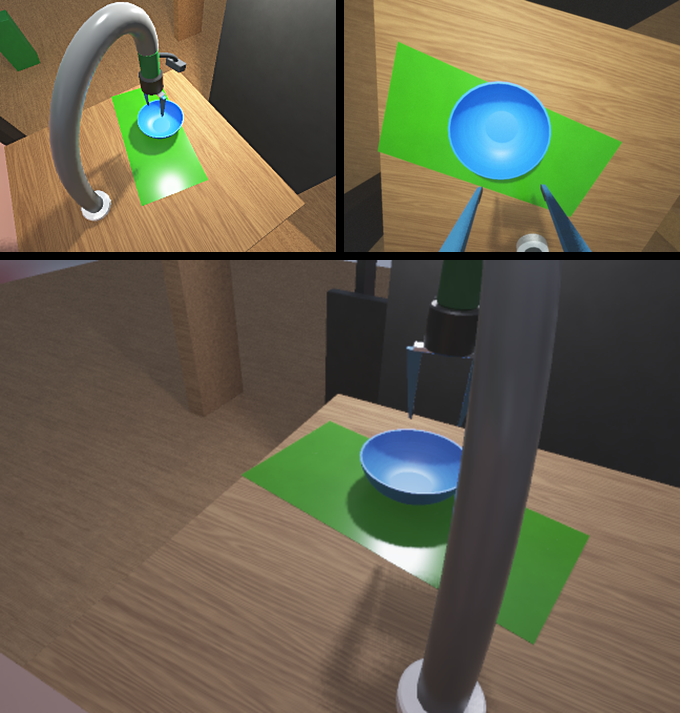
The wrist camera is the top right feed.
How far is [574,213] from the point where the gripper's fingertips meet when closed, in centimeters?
31.3

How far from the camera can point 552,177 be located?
0.305 metres

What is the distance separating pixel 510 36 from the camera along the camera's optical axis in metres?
0.228

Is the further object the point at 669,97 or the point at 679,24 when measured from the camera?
the point at 679,24

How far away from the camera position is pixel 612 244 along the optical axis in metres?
0.368

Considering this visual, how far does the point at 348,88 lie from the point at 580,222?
172.8 centimetres

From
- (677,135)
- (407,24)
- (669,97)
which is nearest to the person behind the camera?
(407,24)

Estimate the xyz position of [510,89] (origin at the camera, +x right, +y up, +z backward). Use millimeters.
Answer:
(-2, 64, -214)

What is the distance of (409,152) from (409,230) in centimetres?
24.3

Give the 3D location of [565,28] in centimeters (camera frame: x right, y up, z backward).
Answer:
(9.9, 17.9, -22.6)

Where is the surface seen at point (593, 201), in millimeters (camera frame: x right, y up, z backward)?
(217, -200, -327)

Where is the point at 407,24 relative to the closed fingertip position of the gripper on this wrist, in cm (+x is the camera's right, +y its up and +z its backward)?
(-18.7, 25.0, -8.3)

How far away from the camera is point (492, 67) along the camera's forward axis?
0.240 m

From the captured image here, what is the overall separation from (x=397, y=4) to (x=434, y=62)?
0.104m

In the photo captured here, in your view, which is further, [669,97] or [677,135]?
[677,135]

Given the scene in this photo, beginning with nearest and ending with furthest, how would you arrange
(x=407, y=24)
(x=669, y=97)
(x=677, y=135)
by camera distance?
1. (x=407, y=24)
2. (x=669, y=97)
3. (x=677, y=135)

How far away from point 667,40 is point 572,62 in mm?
1392

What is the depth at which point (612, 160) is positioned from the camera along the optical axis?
0.974ft

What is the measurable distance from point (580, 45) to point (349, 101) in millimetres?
1658

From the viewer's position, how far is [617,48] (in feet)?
0.775

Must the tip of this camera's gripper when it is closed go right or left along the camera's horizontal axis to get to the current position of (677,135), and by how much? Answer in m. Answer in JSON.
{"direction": "right", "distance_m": 0.383}

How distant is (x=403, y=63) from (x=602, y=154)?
18.35 inches

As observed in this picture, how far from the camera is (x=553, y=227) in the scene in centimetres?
34.6

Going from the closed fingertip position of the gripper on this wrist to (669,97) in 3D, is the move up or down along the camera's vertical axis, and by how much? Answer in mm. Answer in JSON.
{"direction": "up", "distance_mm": 130}

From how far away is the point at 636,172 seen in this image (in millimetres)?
306

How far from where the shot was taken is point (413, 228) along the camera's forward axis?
33.8 cm
